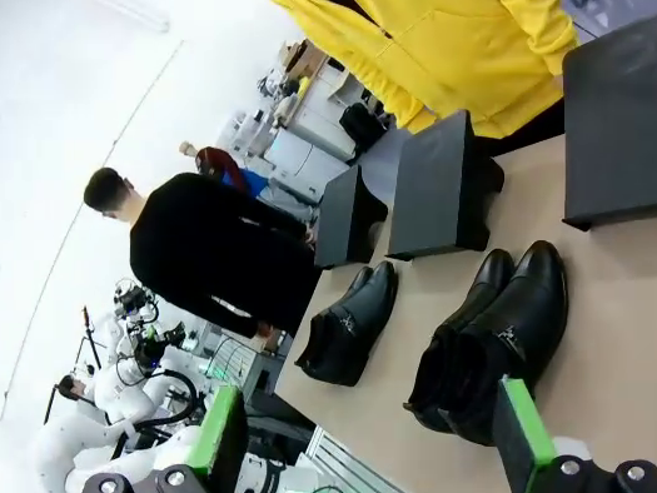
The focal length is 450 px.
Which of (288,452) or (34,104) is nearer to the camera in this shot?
(288,452)

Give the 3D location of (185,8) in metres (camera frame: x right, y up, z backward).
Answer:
(-1.852, 3.055, -5.072)

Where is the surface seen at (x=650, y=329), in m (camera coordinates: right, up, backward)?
(0.330, -0.083, -0.378)

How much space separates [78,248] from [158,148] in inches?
63.40

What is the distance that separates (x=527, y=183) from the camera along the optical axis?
0.68 m

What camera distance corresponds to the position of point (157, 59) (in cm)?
524.2

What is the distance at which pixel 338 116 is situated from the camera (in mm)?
5034

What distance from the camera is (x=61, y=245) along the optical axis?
448.6 cm

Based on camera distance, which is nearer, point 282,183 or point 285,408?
point 285,408

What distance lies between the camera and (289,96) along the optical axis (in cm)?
500.0

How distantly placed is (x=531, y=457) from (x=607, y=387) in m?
0.39

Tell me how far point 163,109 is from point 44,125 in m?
1.56

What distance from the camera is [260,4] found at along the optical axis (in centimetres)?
498.6

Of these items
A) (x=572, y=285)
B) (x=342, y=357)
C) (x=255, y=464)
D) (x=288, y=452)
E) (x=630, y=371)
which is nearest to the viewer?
(x=630, y=371)

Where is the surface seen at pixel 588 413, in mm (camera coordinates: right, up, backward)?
(274, -175, -401)

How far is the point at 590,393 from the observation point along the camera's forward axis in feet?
1.35

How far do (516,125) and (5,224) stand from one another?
5187 millimetres

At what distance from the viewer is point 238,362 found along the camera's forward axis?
2.25 meters

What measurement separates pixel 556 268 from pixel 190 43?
618.9 cm

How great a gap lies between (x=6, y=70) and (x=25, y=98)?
0.50 metres

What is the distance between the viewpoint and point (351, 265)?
1171 millimetres

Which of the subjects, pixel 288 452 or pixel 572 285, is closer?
pixel 572 285

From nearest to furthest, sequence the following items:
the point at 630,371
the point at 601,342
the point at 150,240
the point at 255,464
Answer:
1. the point at 630,371
2. the point at 601,342
3. the point at 255,464
4. the point at 150,240
